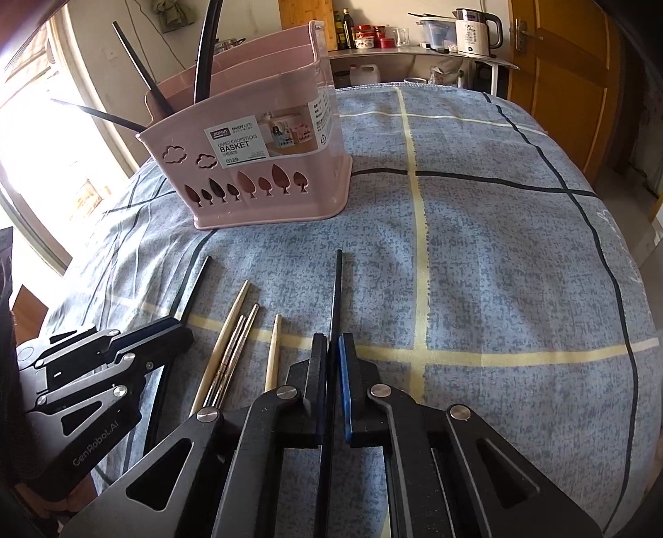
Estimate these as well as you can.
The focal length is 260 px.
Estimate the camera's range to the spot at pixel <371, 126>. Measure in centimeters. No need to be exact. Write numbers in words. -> Twenty-six centimetres.
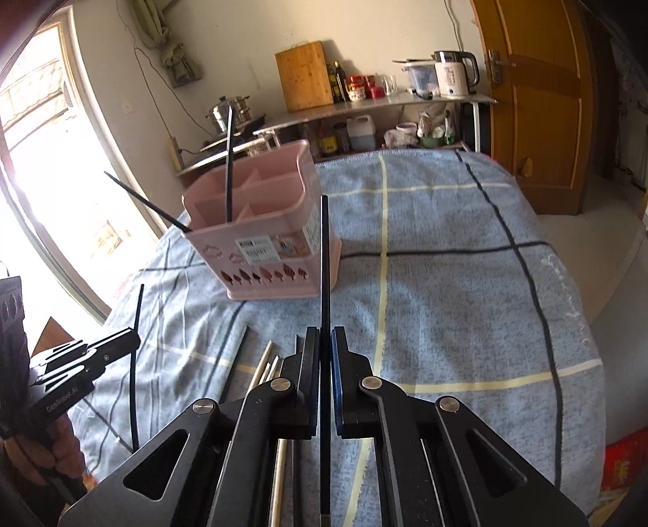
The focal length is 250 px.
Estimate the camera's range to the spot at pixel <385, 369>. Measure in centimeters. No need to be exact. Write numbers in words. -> Nineteen centimetres.
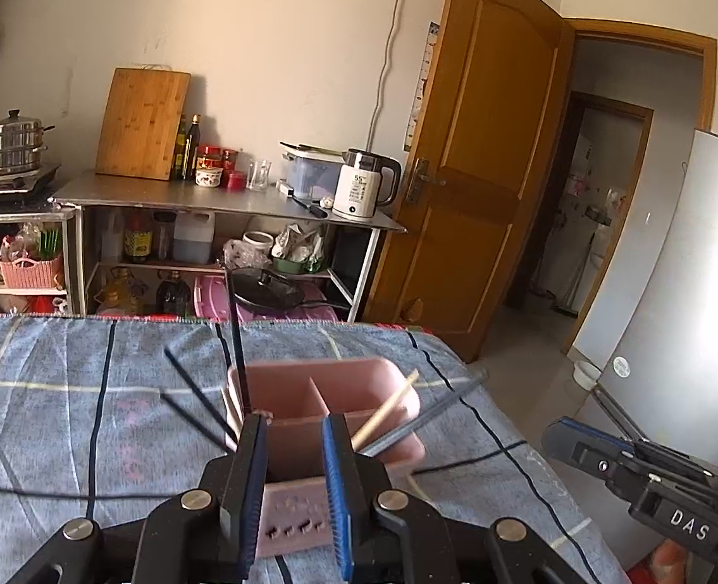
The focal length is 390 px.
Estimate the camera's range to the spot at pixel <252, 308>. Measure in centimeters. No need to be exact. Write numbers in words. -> One hundred thirty-three centimetres.
